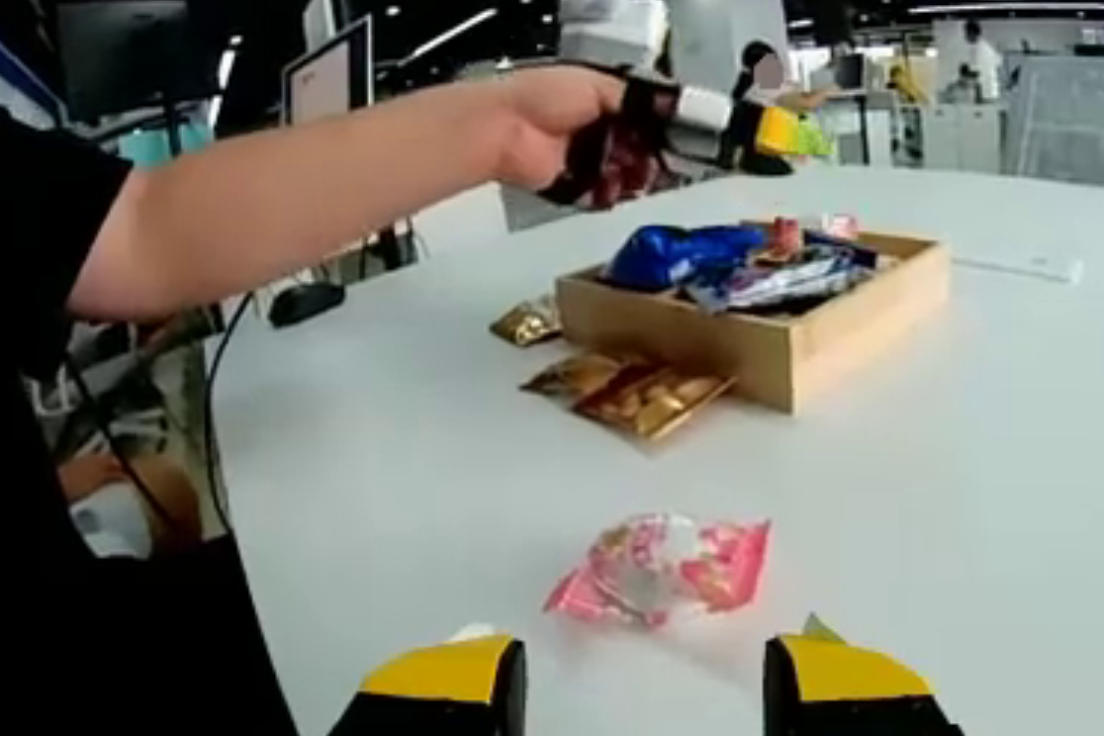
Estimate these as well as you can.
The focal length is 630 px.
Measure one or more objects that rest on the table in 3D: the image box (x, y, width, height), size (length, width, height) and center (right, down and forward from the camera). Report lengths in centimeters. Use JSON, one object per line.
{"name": "pink candy wrapper", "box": [546, 513, 223, 113], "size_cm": [6.4, 3.0, 2.5], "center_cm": [3.4, 6.7, 19.0]}

